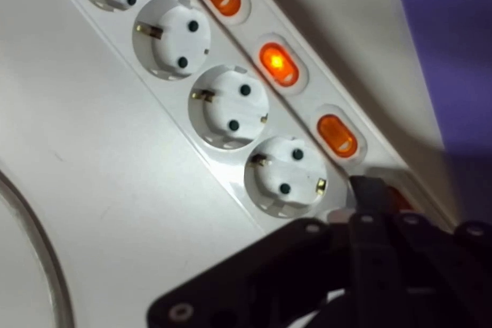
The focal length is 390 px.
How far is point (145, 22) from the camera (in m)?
0.190
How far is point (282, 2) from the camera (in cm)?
21.0
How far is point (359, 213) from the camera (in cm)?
13.1
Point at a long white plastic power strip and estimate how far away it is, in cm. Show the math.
Pixel: (270, 158)
Edge pixels: (192, 142), (309, 46)
Apparent size = √((309 - 192)² + (142 - 46)²) = 151 px
True size ≈ 7.2 cm
Distance from the camera = focal length · true size / apparent size = 390 · 7.2 / 151 = 18.6 cm
